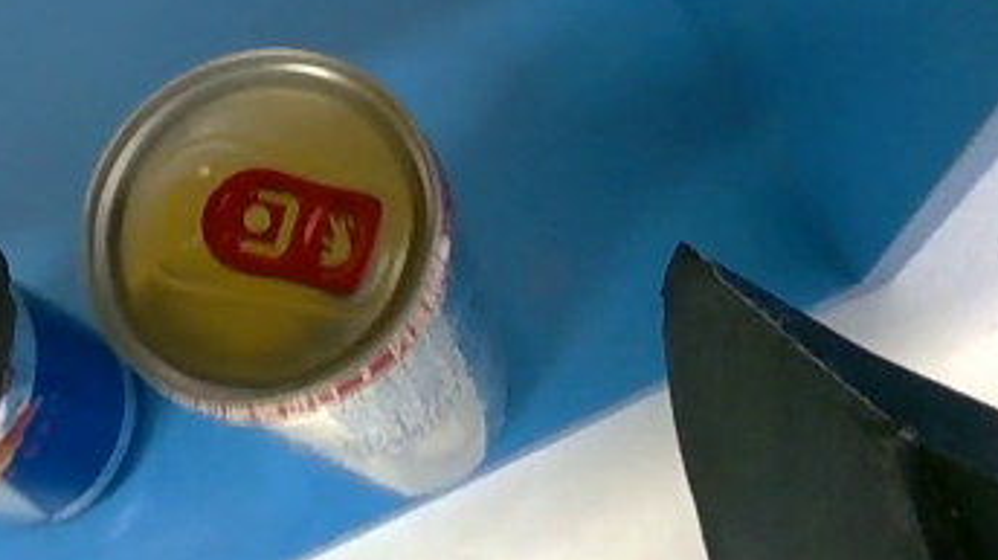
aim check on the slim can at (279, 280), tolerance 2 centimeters yes
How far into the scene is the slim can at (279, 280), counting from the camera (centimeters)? 15.5
